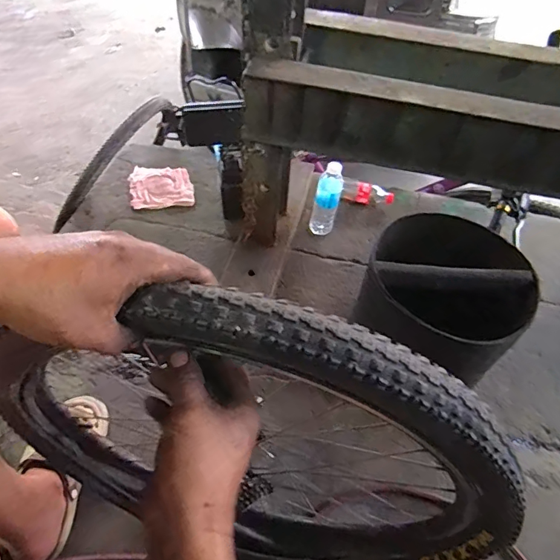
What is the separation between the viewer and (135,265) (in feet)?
1.07

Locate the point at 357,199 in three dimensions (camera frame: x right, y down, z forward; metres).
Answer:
(0.221, -0.233, 1.310)

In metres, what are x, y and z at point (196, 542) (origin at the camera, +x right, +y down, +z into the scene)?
(-0.053, 0.165, 0.285)

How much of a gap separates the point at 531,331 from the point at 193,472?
100.2 cm

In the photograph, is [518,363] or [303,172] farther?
[303,172]

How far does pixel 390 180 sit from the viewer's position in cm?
151.9

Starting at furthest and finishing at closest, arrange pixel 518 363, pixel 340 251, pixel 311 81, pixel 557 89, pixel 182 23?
pixel 182 23, pixel 340 251, pixel 518 363, pixel 557 89, pixel 311 81

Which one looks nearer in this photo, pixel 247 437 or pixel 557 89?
pixel 247 437

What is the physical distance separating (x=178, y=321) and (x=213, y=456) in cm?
9.8

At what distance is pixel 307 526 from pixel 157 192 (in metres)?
0.94

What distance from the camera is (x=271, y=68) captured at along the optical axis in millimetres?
722

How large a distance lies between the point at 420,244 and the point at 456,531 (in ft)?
1.63

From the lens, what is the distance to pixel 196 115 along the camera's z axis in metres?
1.09

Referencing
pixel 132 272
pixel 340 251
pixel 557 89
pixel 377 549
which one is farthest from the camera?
pixel 340 251

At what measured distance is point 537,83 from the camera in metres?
0.82

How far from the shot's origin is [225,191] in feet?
3.86

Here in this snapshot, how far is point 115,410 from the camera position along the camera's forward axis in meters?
0.94

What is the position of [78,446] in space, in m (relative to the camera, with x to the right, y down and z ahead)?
(-0.309, 0.255, 0.693)

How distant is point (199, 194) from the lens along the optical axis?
131.0 cm

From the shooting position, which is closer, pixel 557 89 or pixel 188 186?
pixel 557 89

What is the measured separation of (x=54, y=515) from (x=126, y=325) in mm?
581

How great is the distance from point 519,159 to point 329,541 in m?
0.67

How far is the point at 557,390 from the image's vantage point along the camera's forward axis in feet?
3.25
